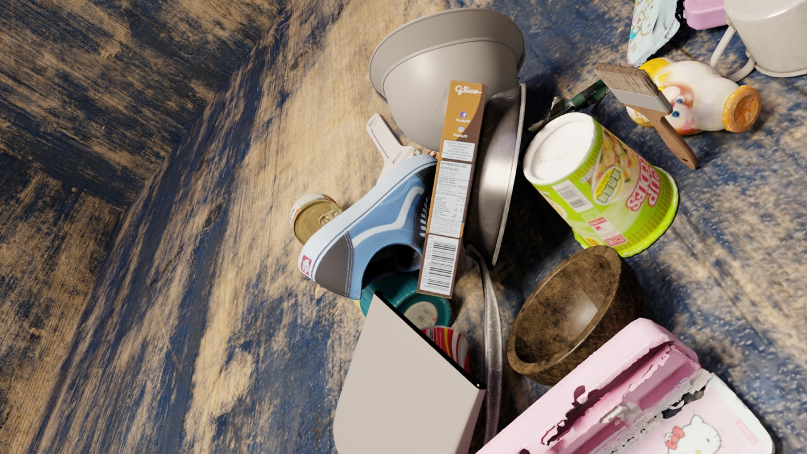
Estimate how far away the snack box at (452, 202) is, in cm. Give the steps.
Edge pixels: (469, 83), (434, 295)
Actual size ~ 20.3 cm
Size in pixels = sqrt((469 - 434)**2 + (295 - 83)**2) = 215 px
Focal length ~ 580 px
Distance = focal length * actual size / size in pixels = 580 * 20.3 / 215 = 54.8 cm
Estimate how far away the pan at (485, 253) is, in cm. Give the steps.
Edge pixels: (511, 88), (483, 441)
Actual size ~ 33.6 cm
Size in pixels = sqrt((511 - 483)**2 + (441 - 88)**2) = 354 px
Distance = focal length * actual size / size in pixels = 580 * 33.6 / 354 = 55.1 cm
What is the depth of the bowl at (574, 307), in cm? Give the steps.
Edge pixels: (508, 363), (630, 266)
Actual size ~ 12.3 cm
Size in pixels = sqrt((630 - 508)**2 + (363 - 266)**2) = 156 px
Distance = focal length * actual size / size in pixels = 580 * 12.3 / 156 = 45.7 cm
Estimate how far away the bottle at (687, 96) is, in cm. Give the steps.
Edge pixels: (640, 68), (759, 96)
Actual size ~ 10.5 cm
Size in pixels = sqrt((759 - 640)**2 + (96 - 68)**2) = 122 px
Distance = focal length * actual size / size in pixels = 580 * 10.5 / 122 = 49.9 cm
